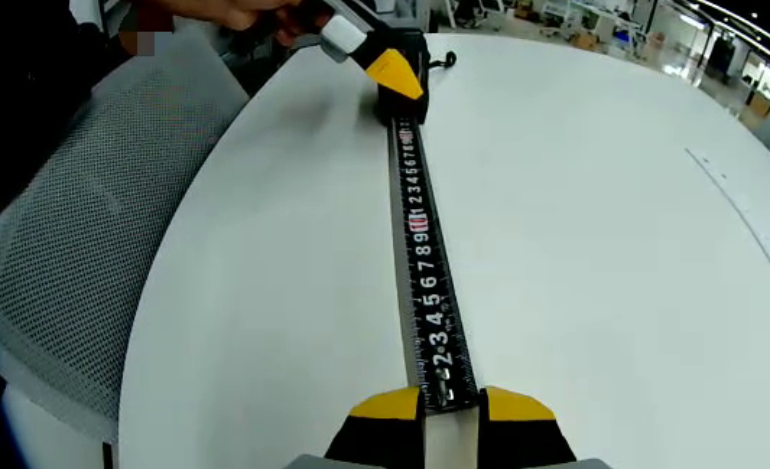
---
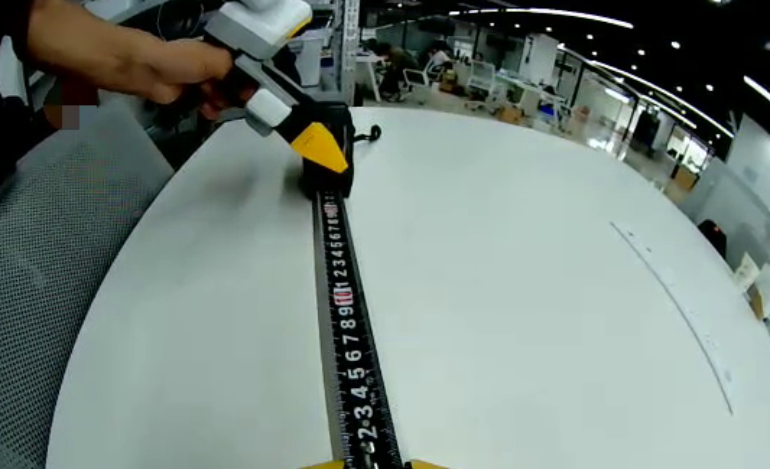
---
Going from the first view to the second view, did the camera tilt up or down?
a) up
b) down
a)

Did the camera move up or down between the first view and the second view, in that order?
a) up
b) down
a)

